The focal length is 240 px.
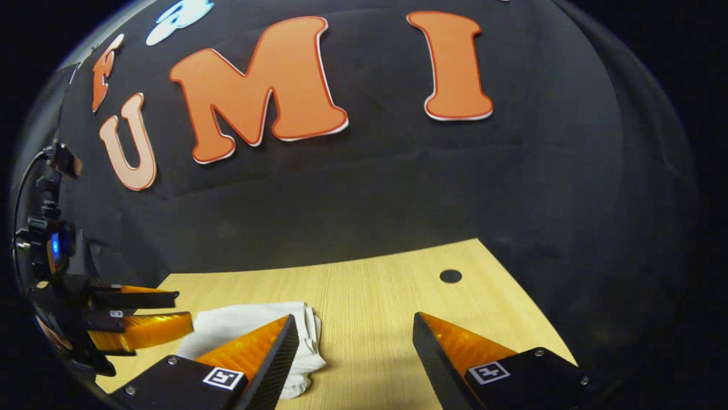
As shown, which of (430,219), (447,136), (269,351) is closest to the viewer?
(269,351)

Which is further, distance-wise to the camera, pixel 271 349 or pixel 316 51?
pixel 316 51

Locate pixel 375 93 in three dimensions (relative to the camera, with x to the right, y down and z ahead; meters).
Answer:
(0.024, -0.230, 0.383)

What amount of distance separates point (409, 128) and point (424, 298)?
391 mm

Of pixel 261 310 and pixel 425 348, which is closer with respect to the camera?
pixel 425 348

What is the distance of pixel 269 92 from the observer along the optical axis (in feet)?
1.218

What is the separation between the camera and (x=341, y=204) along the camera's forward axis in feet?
1.704

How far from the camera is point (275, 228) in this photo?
553mm

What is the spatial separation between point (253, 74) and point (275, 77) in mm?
48

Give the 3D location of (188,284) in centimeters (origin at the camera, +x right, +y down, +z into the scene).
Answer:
(-61.4, 30.9, 60.1)

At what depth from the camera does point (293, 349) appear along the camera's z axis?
11.8cm

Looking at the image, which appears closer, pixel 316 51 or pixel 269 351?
pixel 269 351

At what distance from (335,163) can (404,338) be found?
40.7 centimetres

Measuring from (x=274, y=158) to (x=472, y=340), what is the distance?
1.551 ft

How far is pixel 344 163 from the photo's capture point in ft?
1.521

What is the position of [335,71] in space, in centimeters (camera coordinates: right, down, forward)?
(-4.6, -27.3, 35.7)

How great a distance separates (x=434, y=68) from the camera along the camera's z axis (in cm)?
34.5

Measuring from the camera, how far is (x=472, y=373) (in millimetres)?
62

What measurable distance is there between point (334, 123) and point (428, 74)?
0.208m

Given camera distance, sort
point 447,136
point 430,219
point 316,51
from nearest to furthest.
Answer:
1. point 316,51
2. point 447,136
3. point 430,219

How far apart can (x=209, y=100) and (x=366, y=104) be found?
1.078ft

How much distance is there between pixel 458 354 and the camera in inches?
3.35

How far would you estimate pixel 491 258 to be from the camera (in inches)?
20.01
